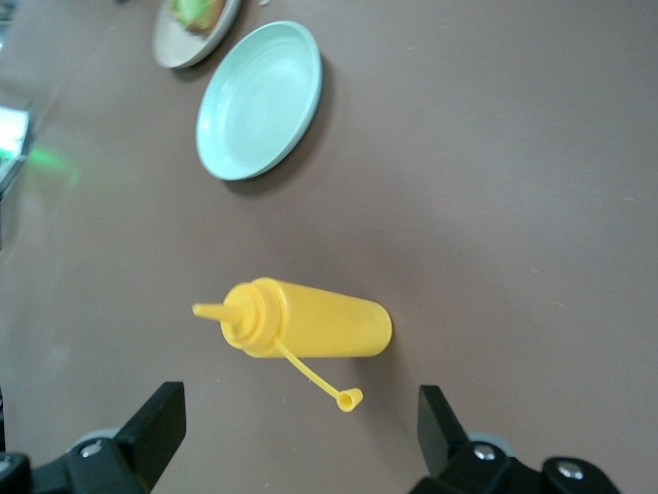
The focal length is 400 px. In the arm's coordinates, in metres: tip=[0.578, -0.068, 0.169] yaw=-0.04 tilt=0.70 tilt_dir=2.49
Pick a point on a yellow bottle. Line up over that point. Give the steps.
Yellow bottle: pixel (270, 318)
Going straight down, the gripper lands at: (356, 386)
Offset right in the image ~ -0.047 m
Offset up in the image ~ 0.036 m
Image right, in the arm's axes = (cos(yaw), sin(yaw)) = (cos(-0.04), sin(-0.04)) = (0.999, -0.040)
Image up, in the arm's axes = (-sin(yaw), cos(yaw)) = (0.040, 0.999)
Move = offset right * image right + offset up * image up = -0.047 * (0.999, -0.040) + 0.036 * (0.040, 0.999) = (-0.046, 0.038) m
Target = tip + move = (0.578, -0.068) + (-0.046, 0.038) = (0.532, -0.030) m
Distance to move = sqrt((-0.046)**2 + 0.038**2) = 0.060 m
Lined up already (within 0.02 m)? 0.060 >= 0.02, so no
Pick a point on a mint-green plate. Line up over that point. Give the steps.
Mint-green plate: pixel (261, 97)
Going straight down, the gripper lands at: (356, 386)
Offset right in the image ~ -0.202 m
Offset up in the image ~ 0.327 m
Image right, in the arm's axes = (cos(yaw), sin(yaw)) = (cos(-0.04), sin(-0.04)) = (0.999, -0.040)
Image up, in the arm's axes = (-sin(yaw), cos(yaw)) = (0.040, 0.999)
Move = offset right * image right + offset up * image up = -0.202 * (0.999, -0.040) + 0.327 * (0.040, 0.999) = (-0.189, 0.335) m
Target = tip + move = (0.578, -0.068) + (-0.189, 0.335) = (0.389, 0.267) m
Distance to move = sqrt((-0.189)**2 + 0.335**2) = 0.385 m
Lined up already (within 0.02 m)? 0.385 >= 0.02, so no
